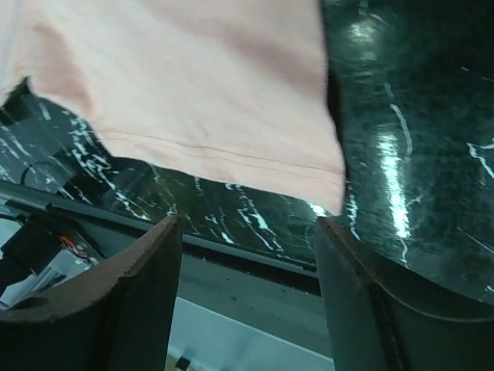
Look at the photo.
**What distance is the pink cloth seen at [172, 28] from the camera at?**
Roughly 183 millimeters.

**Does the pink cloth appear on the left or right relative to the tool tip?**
Left.

